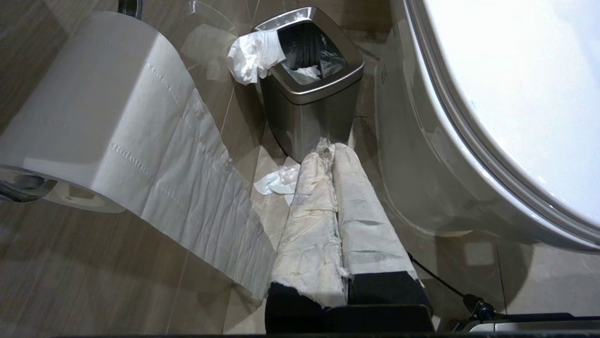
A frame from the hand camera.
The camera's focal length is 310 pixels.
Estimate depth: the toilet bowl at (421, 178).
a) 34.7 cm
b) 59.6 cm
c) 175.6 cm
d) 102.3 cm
b) 59.6 cm
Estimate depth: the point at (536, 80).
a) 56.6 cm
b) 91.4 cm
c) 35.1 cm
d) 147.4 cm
c) 35.1 cm
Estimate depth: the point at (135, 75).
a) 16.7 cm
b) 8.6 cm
a) 16.7 cm
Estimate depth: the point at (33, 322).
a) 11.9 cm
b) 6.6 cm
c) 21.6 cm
c) 21.6 cm
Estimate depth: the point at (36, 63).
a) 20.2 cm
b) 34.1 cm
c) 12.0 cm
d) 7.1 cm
a) 20.2 cm
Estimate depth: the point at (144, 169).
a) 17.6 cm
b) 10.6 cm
a) 17.6 cm
